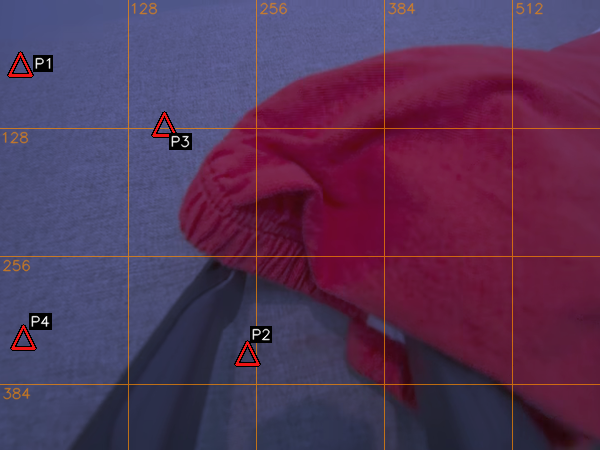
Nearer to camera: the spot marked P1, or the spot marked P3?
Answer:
The spot marked P3.
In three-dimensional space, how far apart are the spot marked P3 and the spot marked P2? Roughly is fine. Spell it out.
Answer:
Eleven centimetres.
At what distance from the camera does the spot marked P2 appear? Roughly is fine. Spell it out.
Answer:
Nine centimetres.
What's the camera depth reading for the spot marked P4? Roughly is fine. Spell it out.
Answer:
Ten centimetres.
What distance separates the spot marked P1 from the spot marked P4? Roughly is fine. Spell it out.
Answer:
Nineteen centimetres.
